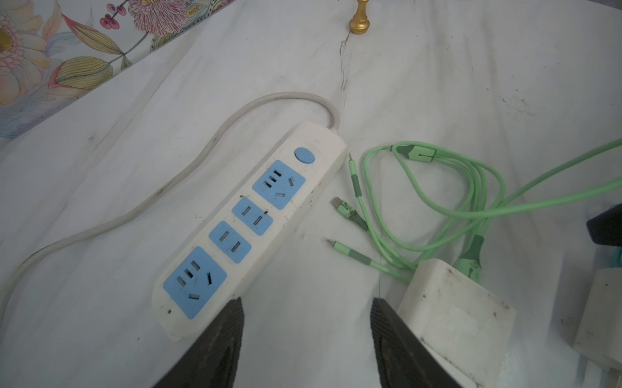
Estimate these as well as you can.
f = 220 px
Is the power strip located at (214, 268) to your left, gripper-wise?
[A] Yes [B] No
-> [A] Yes
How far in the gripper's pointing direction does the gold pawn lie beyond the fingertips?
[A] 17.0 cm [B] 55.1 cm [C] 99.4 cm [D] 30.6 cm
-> [D] 30.6 cm
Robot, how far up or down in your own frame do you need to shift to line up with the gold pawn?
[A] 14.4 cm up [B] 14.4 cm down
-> [A] 14.4 cm up
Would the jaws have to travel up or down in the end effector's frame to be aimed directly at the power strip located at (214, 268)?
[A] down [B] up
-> [A] down
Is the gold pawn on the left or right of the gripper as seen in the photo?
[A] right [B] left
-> [A] right
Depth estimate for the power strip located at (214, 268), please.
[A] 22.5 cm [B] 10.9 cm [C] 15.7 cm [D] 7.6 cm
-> [C] 15.7 cm
